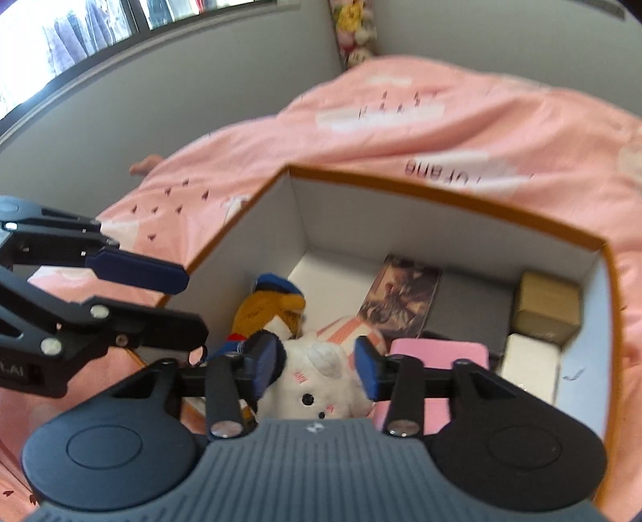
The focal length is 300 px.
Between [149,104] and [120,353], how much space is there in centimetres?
124.0

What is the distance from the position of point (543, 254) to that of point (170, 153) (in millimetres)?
1435

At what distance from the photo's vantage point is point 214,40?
3.531 ft

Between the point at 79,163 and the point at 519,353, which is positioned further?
the point at 79,163

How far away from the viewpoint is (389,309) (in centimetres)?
25.2

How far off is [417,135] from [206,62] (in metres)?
1.286

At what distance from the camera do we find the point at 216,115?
4.233 feet

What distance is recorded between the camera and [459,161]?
0.336m

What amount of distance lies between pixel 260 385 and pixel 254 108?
5.400ft

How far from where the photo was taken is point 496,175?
31.1cm

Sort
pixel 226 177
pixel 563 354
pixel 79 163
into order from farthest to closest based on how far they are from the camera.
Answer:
1. pixel 79 163
2. pixel 226 177
3. pixel 563 354

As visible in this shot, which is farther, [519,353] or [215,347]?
[215,347]

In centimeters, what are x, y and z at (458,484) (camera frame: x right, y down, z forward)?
(2.4, 3.6, 3.7)

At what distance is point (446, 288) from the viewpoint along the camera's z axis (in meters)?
0.243

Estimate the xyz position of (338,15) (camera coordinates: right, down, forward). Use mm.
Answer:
(134, -1608, 1377)

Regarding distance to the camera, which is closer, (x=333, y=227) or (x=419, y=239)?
(x=419, y=239)

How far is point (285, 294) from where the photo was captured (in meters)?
0.244

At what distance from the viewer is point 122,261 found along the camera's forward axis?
133mm

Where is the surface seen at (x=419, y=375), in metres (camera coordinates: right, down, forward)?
(0.031, 0.032, 0.084)

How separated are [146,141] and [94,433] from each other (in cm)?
140.4

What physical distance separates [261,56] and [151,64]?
0.616 metres

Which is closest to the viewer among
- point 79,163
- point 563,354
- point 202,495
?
point 202,495

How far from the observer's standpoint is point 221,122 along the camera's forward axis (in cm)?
133.2
